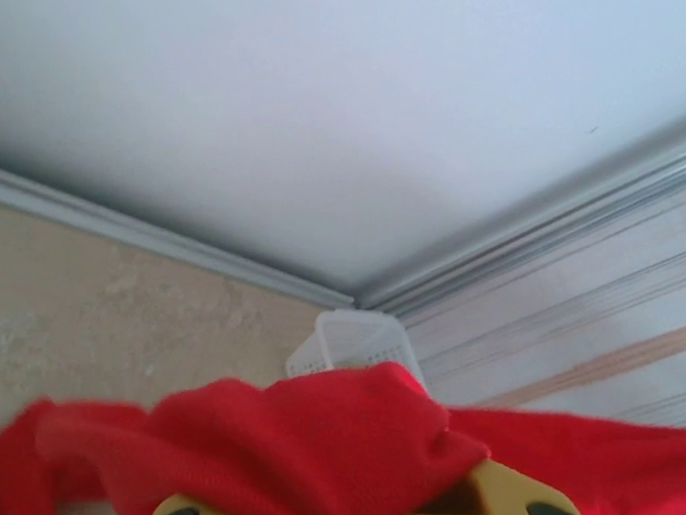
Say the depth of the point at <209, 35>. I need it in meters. 0.536
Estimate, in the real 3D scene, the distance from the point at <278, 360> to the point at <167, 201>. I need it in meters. 0.282
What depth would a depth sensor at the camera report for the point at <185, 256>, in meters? 0.727
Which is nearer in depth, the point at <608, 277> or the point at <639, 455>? point at <639, 455>
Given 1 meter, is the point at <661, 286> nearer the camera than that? yep
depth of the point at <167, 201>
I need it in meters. 0.755
